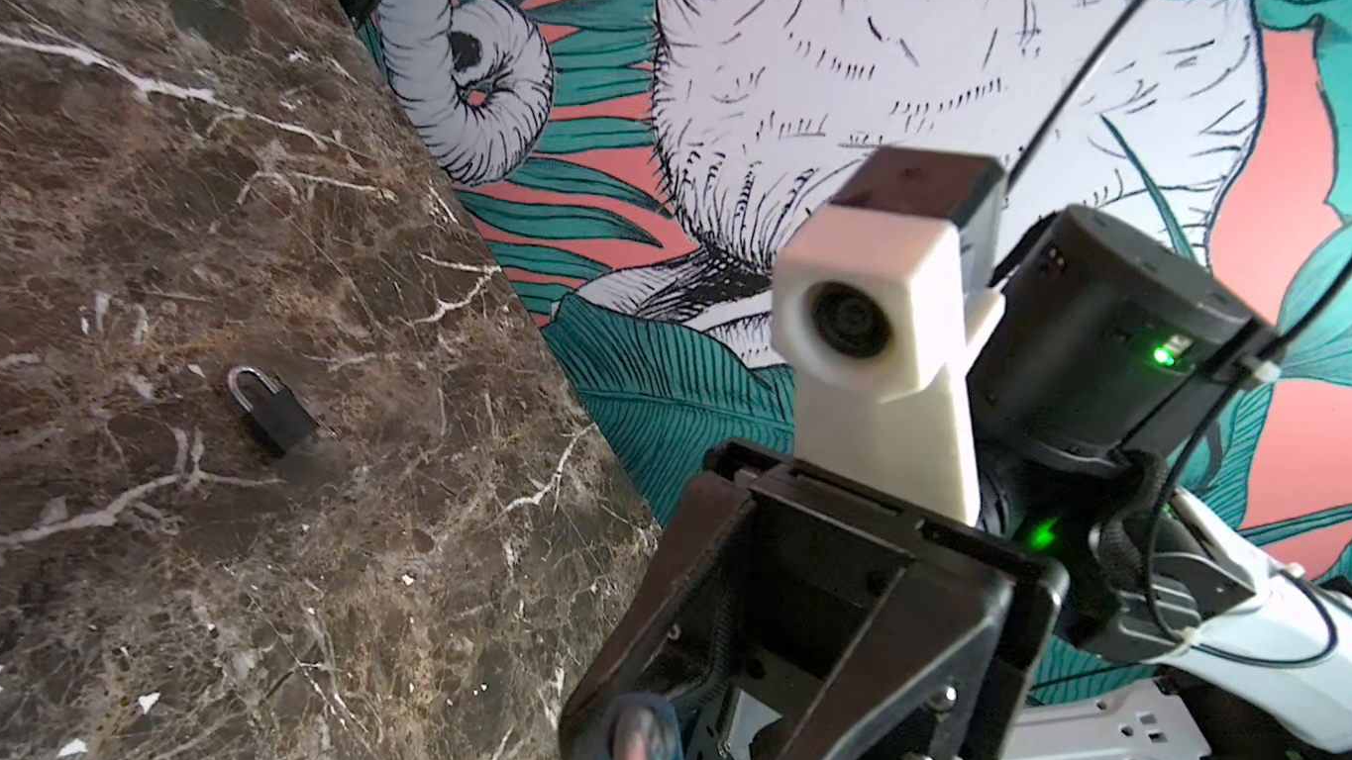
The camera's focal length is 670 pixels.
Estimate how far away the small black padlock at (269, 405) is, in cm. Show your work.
Physical span ≈ 5.5 cm
Edges: (238, 366), (299, 444)
Apparent span = √((299 - 238)² + (444 - 366)²) = 99 px
Distance from the camera = focal length × physical span / apparent span = 670 × 5.5 / 99 = 37.2 cm
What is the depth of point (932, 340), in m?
0.133
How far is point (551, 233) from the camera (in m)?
0.726
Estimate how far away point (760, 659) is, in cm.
20.3
